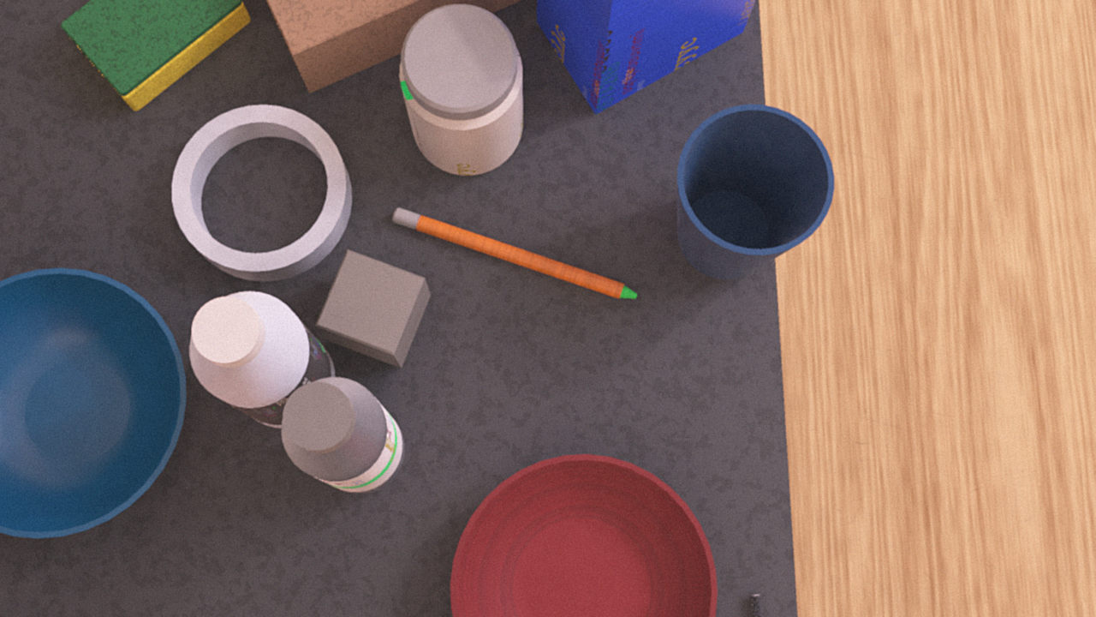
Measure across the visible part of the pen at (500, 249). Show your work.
Physical size ≈ 14.7 cm
Edge pixels: (394, 214), (640, 297)
Size in the image = √((640 - 394)² + (297 - 214)²) = 260 px
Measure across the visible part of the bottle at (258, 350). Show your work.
Physical size ≈ 5.2 cm
Edge pixels: (214, 394), (295, 315)
Size in the image = √((295 - 214)² + (394 - 315)²) = 113 px
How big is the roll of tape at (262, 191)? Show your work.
Physical size ≈ 10.0 cm
Edge pixels: (200, 129), (325, 254)
Size in the image = √((325 - 200)² + (254 - 129)²) = 177 px
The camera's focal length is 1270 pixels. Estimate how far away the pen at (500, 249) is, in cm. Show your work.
Distance = focal length · physical size / size in the image = 1270 · 14.7 / 260 = 71.8 cm
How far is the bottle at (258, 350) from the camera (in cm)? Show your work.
Distance = focal length · physical size / size in the image = 1270 · 5.2 / 113 = 58.4 cm
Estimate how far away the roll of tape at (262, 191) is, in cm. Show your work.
Distance = focal length · physical size / size in the image = 1270 · 10.0 / 177 = 71.8 cm
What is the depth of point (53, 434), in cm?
69.1
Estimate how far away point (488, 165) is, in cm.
71.4
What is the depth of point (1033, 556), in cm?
141.7
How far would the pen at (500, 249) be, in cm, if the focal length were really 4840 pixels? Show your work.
Distance = focal length · physical size / size in the image = 4840 · 14.7 / 260 = 273.6 cm
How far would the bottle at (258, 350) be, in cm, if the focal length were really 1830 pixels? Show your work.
Distance = focal length · physical size / size in the image = 1830 · 5.2 / 113 = 84.2 cm
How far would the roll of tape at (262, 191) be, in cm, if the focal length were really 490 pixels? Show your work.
Distance = focal length · physical size / size in the image = 490 · 10.0 / 177 = 27.7 cm
